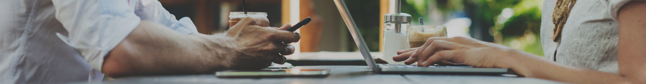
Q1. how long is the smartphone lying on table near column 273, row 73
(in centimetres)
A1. It's about 13.4 cm long.

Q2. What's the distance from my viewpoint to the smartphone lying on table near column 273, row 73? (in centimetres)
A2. Roughly 53.0 cm from the viewpoint.

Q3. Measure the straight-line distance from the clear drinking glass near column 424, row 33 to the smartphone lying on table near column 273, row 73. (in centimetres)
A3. roughly 44.7 cm

